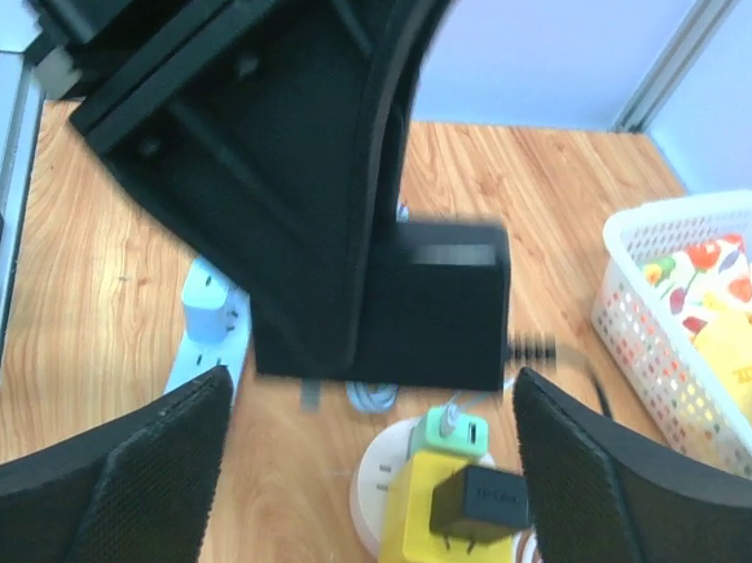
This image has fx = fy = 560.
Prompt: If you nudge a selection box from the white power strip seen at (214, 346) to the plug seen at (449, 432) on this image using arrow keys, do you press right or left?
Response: Right

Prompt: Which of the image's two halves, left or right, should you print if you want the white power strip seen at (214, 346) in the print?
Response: Left

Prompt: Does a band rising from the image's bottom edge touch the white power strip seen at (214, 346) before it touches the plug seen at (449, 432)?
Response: No

